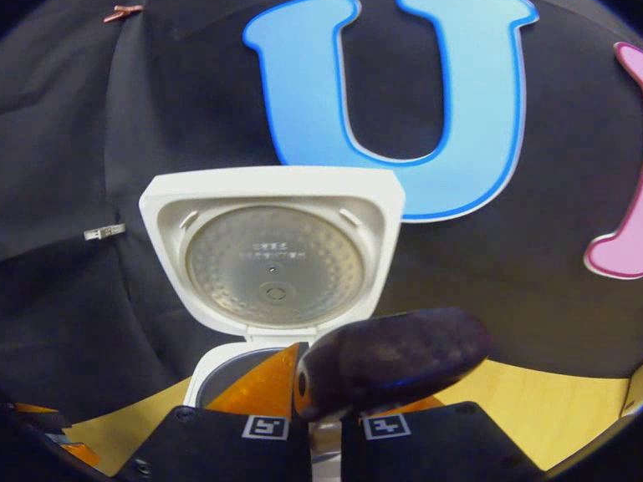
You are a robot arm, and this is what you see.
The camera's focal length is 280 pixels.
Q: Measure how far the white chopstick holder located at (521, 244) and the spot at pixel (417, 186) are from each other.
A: I'd need a view that shows the white chopstick holder, and this one doesn't.
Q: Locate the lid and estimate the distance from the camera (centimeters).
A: (273, 255), 25.6 centimetres
